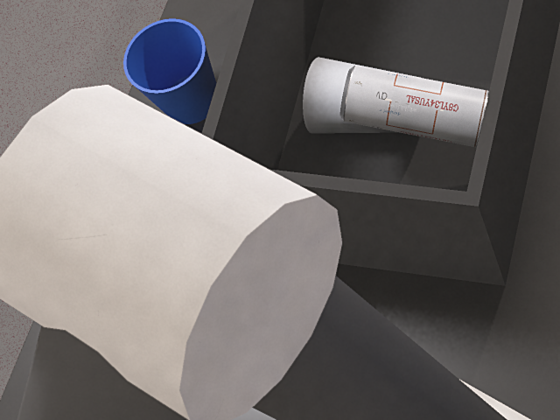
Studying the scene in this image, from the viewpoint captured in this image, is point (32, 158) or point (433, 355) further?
point (433, 355)

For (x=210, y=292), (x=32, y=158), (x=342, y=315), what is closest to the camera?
(x=210, y=292)

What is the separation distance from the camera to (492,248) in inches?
51.73

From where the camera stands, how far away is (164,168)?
0.600m

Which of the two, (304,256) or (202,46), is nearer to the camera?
(304,256)

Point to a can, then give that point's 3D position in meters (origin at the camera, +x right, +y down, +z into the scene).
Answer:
(413, 105), at (0.121, -0.095, 1.369)

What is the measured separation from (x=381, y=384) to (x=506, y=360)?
569 mm

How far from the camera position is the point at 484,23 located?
4.958 ft

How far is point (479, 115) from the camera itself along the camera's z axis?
1362 mm

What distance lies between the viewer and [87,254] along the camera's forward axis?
1.948 ft

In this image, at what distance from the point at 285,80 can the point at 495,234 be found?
0.968 feet

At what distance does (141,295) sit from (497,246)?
789 mm

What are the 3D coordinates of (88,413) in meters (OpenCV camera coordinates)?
(-0.079, 0.084, 0.623)

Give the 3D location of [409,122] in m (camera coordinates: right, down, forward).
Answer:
(0.119, -0.080, 1.375)

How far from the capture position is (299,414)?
773mm

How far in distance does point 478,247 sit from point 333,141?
0.782 ft

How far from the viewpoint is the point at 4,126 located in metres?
2.584

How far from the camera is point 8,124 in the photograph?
2.584 meters
